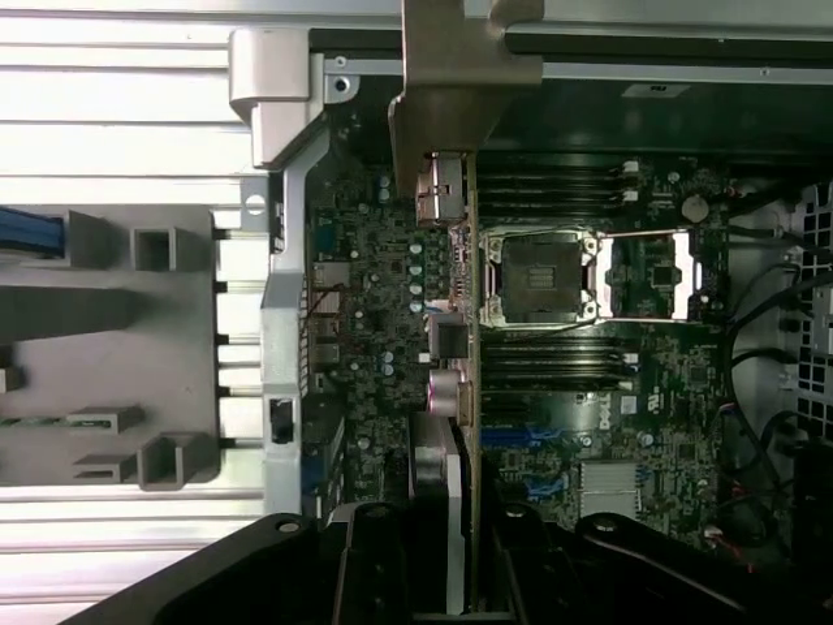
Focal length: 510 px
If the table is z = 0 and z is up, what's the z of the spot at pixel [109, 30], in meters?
0.000 metres.

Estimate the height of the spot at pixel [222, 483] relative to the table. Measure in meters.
0.000 metres.

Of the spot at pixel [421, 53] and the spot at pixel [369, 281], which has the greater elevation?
The spot at pixel [421, 53].

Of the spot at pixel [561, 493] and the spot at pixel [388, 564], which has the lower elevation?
The spot at pixel [561, 493].

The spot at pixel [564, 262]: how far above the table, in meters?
0.018 metres.

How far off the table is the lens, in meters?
0.389 metres.

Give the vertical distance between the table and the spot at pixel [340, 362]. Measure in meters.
0.021 metres.

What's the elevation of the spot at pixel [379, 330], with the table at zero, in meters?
0.017 metres.

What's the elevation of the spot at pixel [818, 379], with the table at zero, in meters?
0.022 metres.

